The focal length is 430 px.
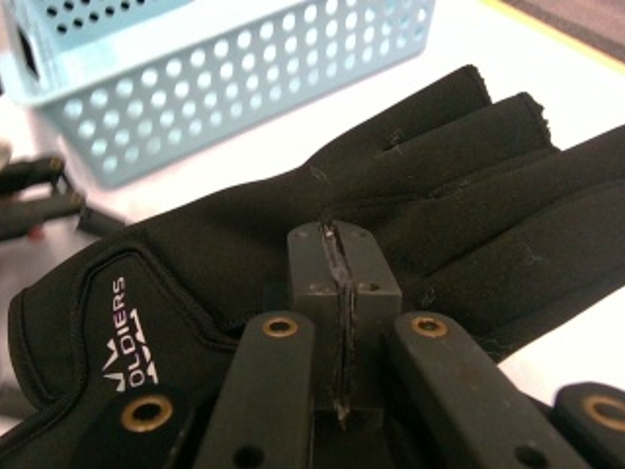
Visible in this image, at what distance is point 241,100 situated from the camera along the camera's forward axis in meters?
0.28

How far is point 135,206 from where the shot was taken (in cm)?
27.4

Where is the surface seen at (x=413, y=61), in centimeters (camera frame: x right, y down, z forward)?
(7.8, -13.5, 33.5)

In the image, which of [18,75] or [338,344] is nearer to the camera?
[338,344]

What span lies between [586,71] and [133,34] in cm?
37.3

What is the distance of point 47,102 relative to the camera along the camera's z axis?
214mm

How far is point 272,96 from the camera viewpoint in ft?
0.96

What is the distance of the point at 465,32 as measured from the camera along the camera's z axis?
35.0 centimetres

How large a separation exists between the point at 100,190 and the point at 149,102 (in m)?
0.08

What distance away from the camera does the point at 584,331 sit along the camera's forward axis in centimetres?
21.5

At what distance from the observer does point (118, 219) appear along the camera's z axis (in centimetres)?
23.8

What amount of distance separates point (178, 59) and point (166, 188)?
84 millimetres

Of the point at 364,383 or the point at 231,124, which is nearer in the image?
the point at 364,383

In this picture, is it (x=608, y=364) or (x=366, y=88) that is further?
(x=366, y=88)

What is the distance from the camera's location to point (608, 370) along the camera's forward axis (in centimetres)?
20.5

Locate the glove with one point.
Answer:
(463, 196)

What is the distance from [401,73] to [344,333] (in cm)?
29.2

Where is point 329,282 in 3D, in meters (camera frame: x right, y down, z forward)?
(0.003, 0.009, 0.082)
